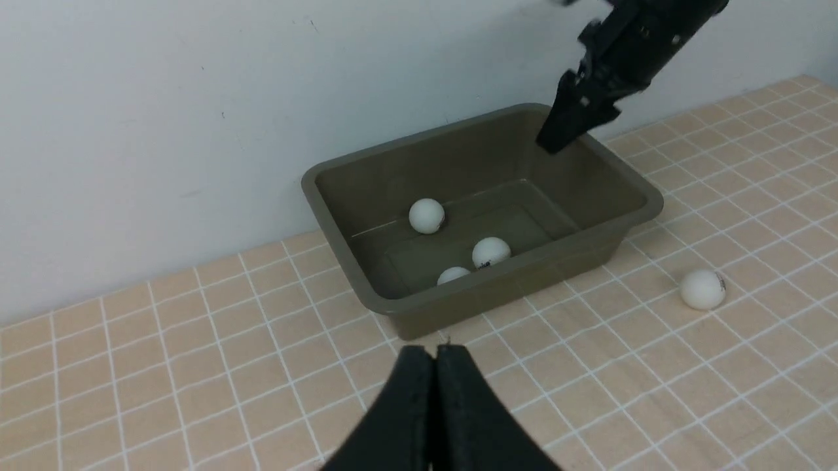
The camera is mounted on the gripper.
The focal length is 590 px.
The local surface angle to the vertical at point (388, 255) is 90°.
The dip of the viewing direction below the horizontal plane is 41°.
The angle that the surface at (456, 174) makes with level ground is 87°.
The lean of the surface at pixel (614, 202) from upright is 11°.
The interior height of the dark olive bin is 9.4cm.
